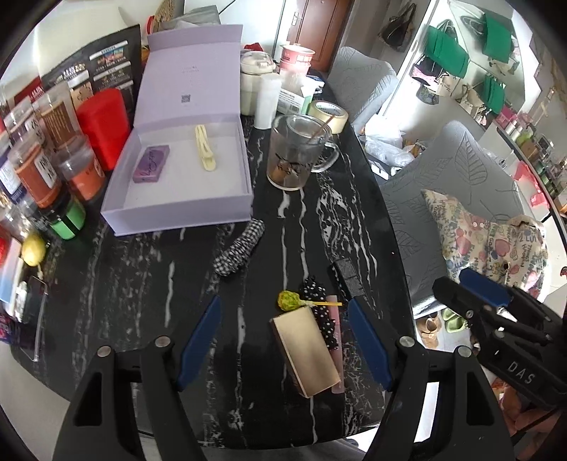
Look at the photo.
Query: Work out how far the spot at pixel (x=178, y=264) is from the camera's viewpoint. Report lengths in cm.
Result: 27.3 centimetres
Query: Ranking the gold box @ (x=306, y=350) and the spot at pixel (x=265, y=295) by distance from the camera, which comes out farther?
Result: The spot at pixel (x=265, y=295)
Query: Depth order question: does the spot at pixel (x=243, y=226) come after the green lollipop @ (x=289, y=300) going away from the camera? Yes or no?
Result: Yes
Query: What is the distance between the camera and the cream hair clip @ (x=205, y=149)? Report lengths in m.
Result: 0.361 metres
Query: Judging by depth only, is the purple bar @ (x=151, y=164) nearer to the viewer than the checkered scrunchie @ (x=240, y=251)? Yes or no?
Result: No
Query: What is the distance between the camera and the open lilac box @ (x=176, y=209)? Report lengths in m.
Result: 0.264 metres
